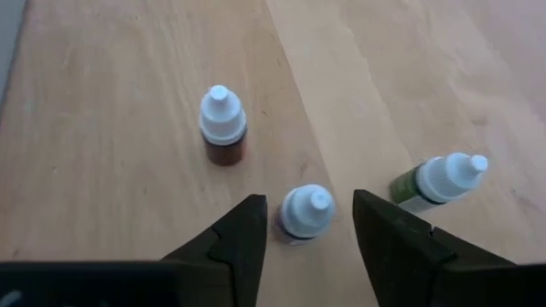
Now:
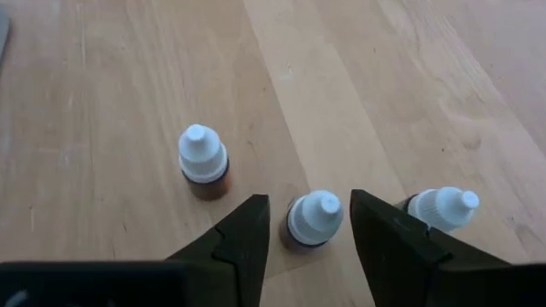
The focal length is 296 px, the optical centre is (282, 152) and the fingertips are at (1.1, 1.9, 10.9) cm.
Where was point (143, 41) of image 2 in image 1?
[156, 12]
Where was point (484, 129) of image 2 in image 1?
[492, 106]
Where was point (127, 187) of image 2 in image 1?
[146, 152]
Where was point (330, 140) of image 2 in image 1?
[342, 112]
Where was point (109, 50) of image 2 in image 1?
[123, 20]
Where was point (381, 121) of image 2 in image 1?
[391, 95]
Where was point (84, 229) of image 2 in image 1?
[105, 192]
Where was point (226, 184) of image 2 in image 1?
[242, 150]
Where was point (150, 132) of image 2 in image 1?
[167, 99]
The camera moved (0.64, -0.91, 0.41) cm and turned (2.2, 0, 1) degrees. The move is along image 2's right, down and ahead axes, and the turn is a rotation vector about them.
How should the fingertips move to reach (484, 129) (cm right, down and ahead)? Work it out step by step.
In image 1: (492, 106)
Lens distortion: small
Corrected for the turn = (492, 106) rotated by (-2.2, 0, -1) degrees = (490, 114)
Parallax in y = 114 - 129 = -15 px
Pixels from centre = 114 - 152 = -38 px
Depth = (focal length * move down - pixels from centre * move ahead) / parallax = (296 * (-0.91) - (-38) * 0.41) / (-15) = (-269.36 - (-15.58)) / (-15) = -253.78 / (-15) = 16.9 cm
Right of the camera: about 11.7 cm
Down from the camera: about -1.3 cm
From the fingertips = (right, down, depth) - fingertips = (11.7, -1.3, 16.9) - (1.1, 1.9, 10.9) = (10.6, -3.2, 6.0) cm
If I closed now, would that point be between the fingertips? no
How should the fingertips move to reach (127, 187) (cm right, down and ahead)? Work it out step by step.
In image 1: (146, 152)
Lens distortion: small
Corrected for the turn = (146, 152) rotated by (-2.2, 0, -1) degrees = (146, 166)
Parallax in y = 166 - 187 = -21 px
Pixels from centre = 166 - 152 = 14 px
Depth = (focal length * move down - pixels from centre * move ahead) / parallax = (296 * (-0.91) - 14 * 0.41) / (-21) = (-269.36 - 5.74) / (-21) = -275.1 / (-21) = 13.1 cm
Right of the camera = (x - centre x) * depth / focal length = (127 - 282) * 13.1 / 296 = -6.9 cm
Down from the camera = (y - centre y) * depth / focal length = (187 - 152) * 13.1 / 296 = 1.5 cm
From the fingertips = (right, down, depth) - fingertips = (-6.9, 1.5, 13.1) - (1.1, 1.9, 10.9) = (-8.0, -0.4, 2.2) cm
If I closed now, would that point be between the fingertips? no
